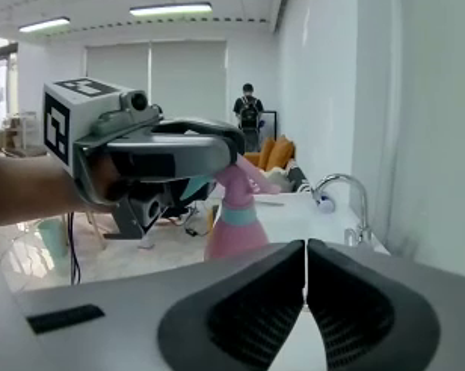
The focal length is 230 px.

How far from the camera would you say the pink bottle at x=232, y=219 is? approx. 0.230 m
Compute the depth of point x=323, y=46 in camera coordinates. approx. 0.935 m
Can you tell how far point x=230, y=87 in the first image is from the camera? approx. 3.475 m
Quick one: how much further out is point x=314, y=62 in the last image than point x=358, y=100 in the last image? approx. 0.501 m
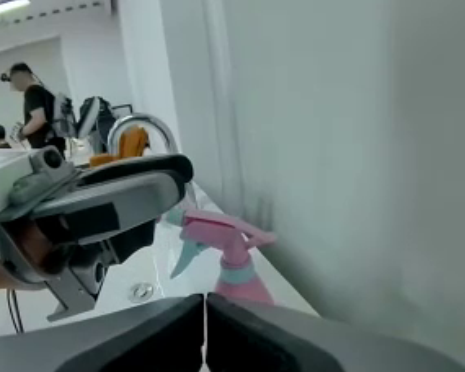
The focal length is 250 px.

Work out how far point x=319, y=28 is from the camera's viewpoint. approx. 0.362 m
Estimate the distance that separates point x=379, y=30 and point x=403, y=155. approx. 0.173 m
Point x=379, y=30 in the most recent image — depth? approx. 0.271 m
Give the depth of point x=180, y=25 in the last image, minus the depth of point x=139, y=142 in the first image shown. 0.415 m
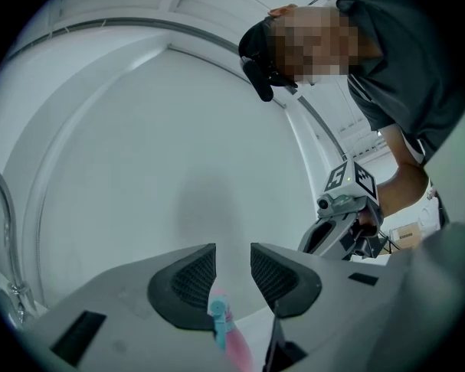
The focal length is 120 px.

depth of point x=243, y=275 approx. 0.374 m
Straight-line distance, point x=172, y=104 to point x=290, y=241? approx. 0.929 m
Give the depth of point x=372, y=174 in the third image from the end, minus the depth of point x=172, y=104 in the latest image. 0.281 m
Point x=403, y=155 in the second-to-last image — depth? approx. 0.305 m
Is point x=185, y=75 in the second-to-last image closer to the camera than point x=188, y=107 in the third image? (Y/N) N
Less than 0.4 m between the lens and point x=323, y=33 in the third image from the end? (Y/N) N
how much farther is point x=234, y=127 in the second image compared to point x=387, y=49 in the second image approx. 0.487 m
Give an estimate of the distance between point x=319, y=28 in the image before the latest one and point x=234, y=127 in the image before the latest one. approx. 0.432 m
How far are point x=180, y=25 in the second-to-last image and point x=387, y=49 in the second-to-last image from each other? approx. 0.556 m
